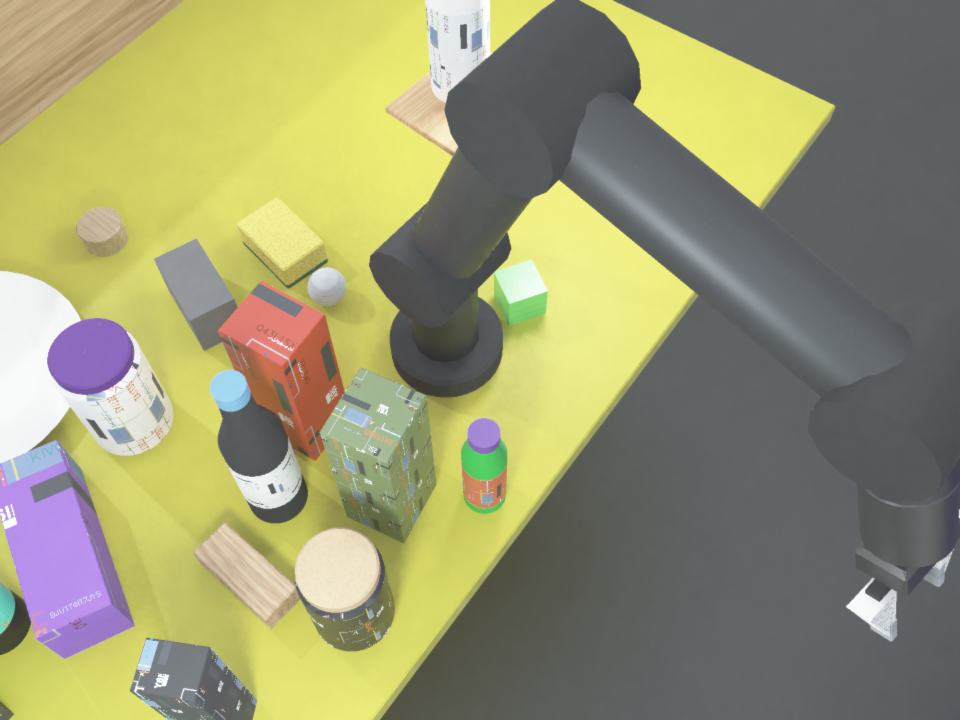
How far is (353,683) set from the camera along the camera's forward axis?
3.113ft

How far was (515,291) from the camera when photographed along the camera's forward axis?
1113 mm

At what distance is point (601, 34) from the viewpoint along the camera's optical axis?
67.8 cm

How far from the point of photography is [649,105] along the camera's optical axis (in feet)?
4.297

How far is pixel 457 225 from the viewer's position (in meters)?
0.838

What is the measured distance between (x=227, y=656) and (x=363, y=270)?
452 millimetres

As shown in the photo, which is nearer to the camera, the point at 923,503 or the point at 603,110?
the point at 603,110

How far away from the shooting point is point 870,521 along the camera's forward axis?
0.759 m

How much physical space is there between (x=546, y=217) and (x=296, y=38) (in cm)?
44.5

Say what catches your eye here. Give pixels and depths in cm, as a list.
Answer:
- sponge (282, 242): 115.8 cm
- box (381, 453): 85.5 cm

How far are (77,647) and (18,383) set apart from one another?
31.2 cm

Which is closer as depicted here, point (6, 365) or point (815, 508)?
point (6, 365)

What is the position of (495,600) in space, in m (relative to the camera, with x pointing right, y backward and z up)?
(0.026, -1.705, -0.399)

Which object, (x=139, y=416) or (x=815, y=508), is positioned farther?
(x=815, y=508)

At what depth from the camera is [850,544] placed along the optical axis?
1.748m

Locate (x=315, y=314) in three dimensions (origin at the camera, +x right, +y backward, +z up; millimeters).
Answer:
(-147, -920, 41)

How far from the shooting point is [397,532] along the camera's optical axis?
3.266 feet

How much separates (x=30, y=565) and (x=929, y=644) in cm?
137.5
